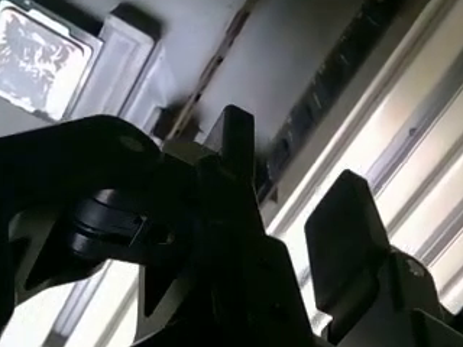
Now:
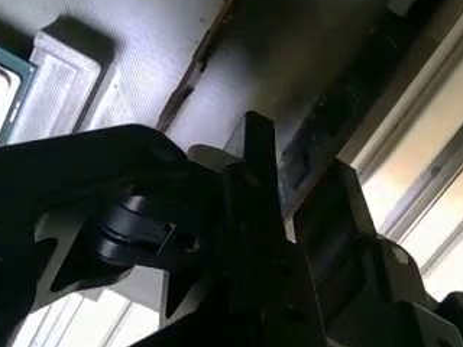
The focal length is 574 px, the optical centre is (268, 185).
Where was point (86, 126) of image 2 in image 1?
[138, 89]
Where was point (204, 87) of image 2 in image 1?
[231, 58]
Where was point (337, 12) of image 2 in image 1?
[334, 0]
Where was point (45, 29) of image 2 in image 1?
[112, 12]
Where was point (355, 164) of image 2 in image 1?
[348, 121]
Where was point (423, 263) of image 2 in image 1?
[403, 205]
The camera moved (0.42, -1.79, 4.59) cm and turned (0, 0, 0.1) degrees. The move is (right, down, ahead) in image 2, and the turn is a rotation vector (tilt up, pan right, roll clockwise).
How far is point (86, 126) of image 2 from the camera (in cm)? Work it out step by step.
Match in image 1: (138, 89)
Lens distortion: small
Corrected for the turn = (138, 89) rotated by (0, 0, -0.1) degrees = (138, 89)
Parallax in x = 138 - 86 = 52 px
Pixels from centre = 138 - 268 = -130 px
Depth = (focal length * move right - pixels from centre * move ahead) / parallax = (574 * 0.42 - (-130) * 4.59) / 52 = (241.08 - (-596.7)) / 52 = 837.78 / 52 = 16.1 cm
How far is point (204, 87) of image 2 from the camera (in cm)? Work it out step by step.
Match in image 1: (231, 58)
Lens distortion: small
Corrected for the turn = (231, 58) rotated by (0, 0, -0.1) degrees = (231, 58)
Parallax in y = 58 - 87 = -29 px
Pixels from centre = 58 - 185 = -127 px
Depth = (focal length * move down - pixels from centre * move ahead) / parallax = (574 * (-1.79) - (-127) * 4.59) / (-29) = (-1027.46 - (-582.93)) / (-29) = -444.53 / (-29) = 15.3 cm
